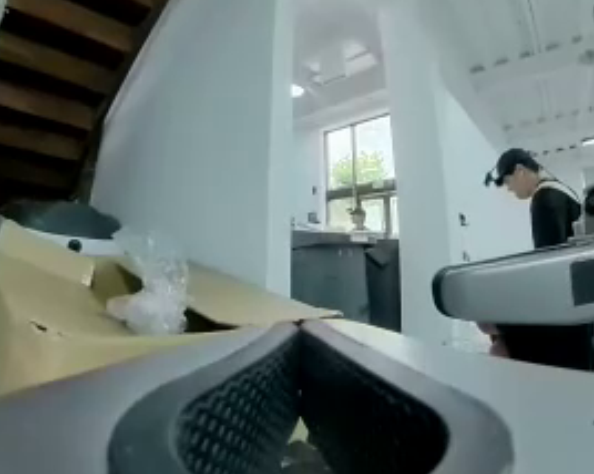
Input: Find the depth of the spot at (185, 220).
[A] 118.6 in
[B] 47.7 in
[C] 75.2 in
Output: [B] 47.7 in
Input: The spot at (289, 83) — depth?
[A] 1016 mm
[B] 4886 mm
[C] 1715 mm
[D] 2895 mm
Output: [A] 1016 mm
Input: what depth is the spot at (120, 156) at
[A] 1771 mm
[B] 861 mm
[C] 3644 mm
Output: [A] 1771 mm
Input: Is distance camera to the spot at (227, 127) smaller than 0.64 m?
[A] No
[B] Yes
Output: [A] No
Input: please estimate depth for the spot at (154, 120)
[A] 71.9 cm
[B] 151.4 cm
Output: [B] 151.4 cm
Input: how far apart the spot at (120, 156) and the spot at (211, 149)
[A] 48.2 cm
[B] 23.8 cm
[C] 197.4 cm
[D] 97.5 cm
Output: [D] 97.5 cm
